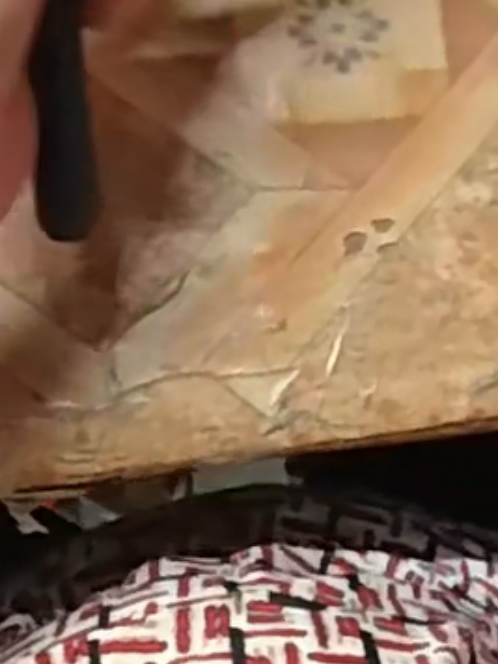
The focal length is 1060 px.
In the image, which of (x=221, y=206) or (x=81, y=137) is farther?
(x=221, y=206)

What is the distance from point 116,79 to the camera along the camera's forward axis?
1.035 feet

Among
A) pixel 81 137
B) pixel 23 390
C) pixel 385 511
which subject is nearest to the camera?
pixel 81 137

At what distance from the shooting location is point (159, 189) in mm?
314

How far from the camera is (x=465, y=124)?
1.043ft

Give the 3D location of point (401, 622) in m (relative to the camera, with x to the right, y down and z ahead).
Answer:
(0.047, 0.089, 0.321)

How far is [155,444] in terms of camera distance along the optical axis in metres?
0.31

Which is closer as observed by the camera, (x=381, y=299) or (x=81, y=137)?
(x=81, y=137)

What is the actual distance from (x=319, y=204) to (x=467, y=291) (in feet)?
0.17

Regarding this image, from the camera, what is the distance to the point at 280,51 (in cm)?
31.9

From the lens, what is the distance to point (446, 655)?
0.30m

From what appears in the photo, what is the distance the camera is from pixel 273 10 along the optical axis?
32.0cm

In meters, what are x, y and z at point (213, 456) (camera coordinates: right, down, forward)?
(-0.010, 0.036, 0.308)

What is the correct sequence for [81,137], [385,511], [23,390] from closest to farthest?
[81,137] < [23,390] < [385,511]

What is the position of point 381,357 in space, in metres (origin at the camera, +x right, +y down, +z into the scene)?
(0.039, 0.007, 0.310)

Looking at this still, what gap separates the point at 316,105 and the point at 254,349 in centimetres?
7.6

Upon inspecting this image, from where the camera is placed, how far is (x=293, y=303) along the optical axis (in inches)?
12.22

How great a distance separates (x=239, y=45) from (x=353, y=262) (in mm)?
73

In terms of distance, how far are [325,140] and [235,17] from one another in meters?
0.05

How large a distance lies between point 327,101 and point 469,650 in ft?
0.56

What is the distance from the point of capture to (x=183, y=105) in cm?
31.7

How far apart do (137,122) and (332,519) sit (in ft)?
0.58

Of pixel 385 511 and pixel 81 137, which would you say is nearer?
pixel 81 137
